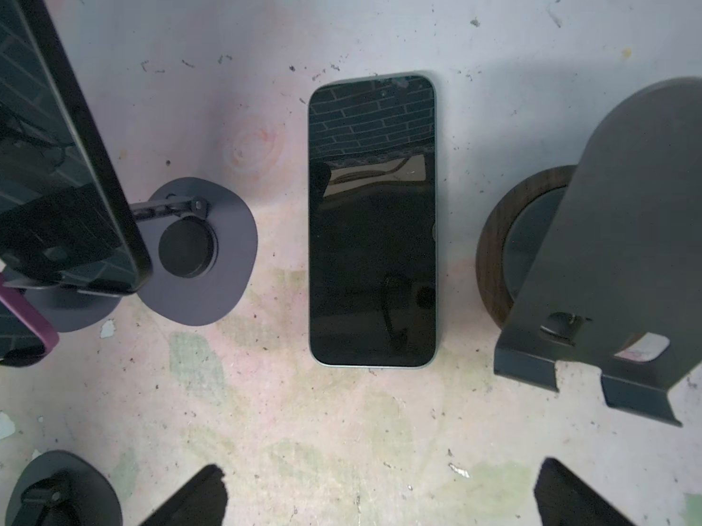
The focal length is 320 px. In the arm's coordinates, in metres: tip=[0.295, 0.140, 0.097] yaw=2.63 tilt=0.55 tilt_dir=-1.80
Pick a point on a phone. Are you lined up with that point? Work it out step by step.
Phone: at (373, 249)
Where the gripper would land: (399, 401)
Error right in the picture ≈ -0.013 m
Error up in the picture ≈ 0.078 m
Picture right, in the arm's axes = (cos(yaw), sin(yaw)) = (cos(2.63), sin(2.63)) = (-0.872, 0.490)
Picture up, in the arm's axes = (-sin(yaw), cos(yaw)) = (-0.490, -0.872)
Move = error right * picture right + error up * picture up = -0.013 * (-0.872, 0.490) + 0.078 * (-0.490, -0.872) = (-0.027, -0.074) m
Target = tip + move = (0.295, 0.140) + (-0.027, -0.074) = (0.268, 0.066) m
Length of the move = sqrt((-0.027)^2 + (-0.074)^2) = 0.079 m
Lined up (within 0.02 m)? 0.079 >= 0.02, so no
